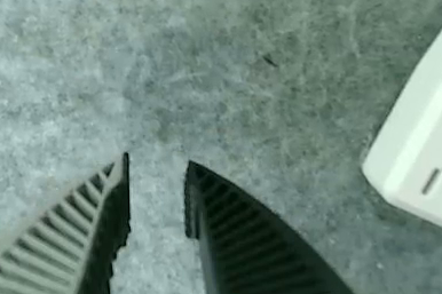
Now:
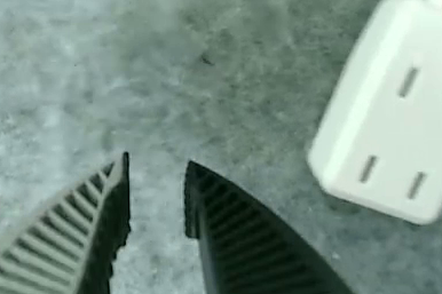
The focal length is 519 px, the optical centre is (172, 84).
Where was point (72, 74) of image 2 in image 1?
[135, 63]
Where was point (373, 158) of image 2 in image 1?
[437, 171]
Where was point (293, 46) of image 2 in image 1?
[358, 55]
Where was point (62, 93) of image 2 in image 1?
[123, 81]
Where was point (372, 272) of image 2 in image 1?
[414, 286]
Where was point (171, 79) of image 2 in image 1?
[234, 76]
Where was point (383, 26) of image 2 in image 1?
out of view
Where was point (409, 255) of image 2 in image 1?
out of view
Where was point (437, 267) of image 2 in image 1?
out of view
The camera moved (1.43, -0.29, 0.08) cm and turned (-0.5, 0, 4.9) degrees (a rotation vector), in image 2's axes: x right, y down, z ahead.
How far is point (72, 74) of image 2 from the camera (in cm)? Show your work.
Match in image 1: (135, 63)
Lens distortion: small
Corrected for the turn = (135, 63) rotated by (0.5, 0, -4.9) degrees = (133, 62)
Disparity in x = 133 - 72 = 61 px
Pixels from centre = 133 - 172 = -39 px
Depth = (focal length × move right - pixels from centre × move ahead) / disparity = (519 × 1.43 - (-39) × 0.08) / 61 = (742.17 - (-3.12)) / 61 = 745.29 / 61 = 12.2 cm
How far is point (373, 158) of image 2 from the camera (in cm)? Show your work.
Match in image 1: (437, 171)
Lens distortion: small
Corrected for the turn = (437, 171) rotated by (0.5, 0, -4.9) degrees = (443, 143)
Disparity in x = 443 - 373 = 70 px
Pixels from centre = 443 - 172 = 271 px
Depth = (focal length × move right - pixels from centre × move ahead) / disparity = (519 × 1.43 - 271 × 0.08) / 70 = (742.17 - 21.68) / 70 = 720.49 / 70 = 10.3 cm
